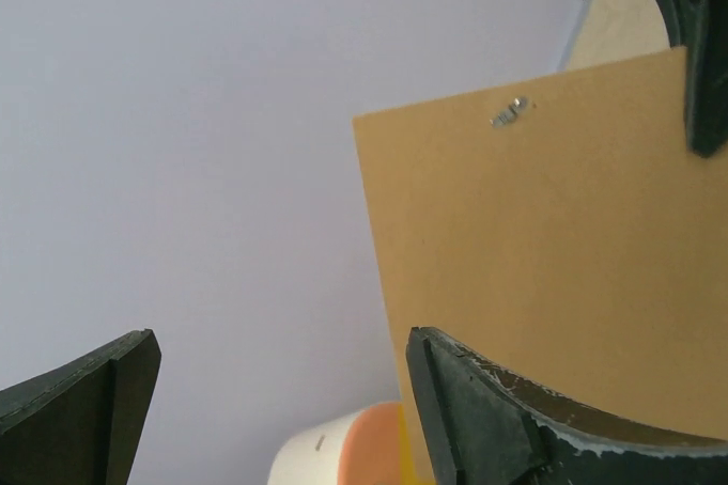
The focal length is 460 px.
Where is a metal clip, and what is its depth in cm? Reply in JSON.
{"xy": [507, 116], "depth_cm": 27.2}
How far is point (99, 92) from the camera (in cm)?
54.5
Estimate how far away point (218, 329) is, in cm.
62.5
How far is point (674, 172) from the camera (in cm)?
26.4
